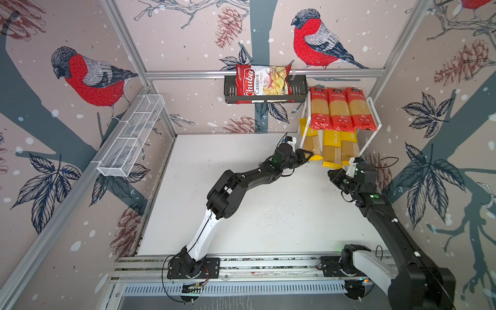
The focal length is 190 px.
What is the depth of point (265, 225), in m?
0.864
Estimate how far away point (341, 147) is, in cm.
91.8
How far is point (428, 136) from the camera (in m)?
0.719
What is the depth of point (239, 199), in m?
0.576
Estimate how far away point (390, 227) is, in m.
0.495
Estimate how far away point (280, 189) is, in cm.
97.7
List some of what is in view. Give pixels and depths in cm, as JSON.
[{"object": "red cassava chips bag", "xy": [270, 80], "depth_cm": 88.8}]
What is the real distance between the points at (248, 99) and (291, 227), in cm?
62.8
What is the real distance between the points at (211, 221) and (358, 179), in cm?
51.2
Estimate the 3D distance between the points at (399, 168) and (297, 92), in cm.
60.0
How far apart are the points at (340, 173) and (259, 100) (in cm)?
48.8
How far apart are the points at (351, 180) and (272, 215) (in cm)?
39.0
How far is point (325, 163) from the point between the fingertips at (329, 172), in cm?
4.5
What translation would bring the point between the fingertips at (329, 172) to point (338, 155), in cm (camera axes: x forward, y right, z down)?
4.3, 5.9, -7.4
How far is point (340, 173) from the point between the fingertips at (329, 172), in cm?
11.0
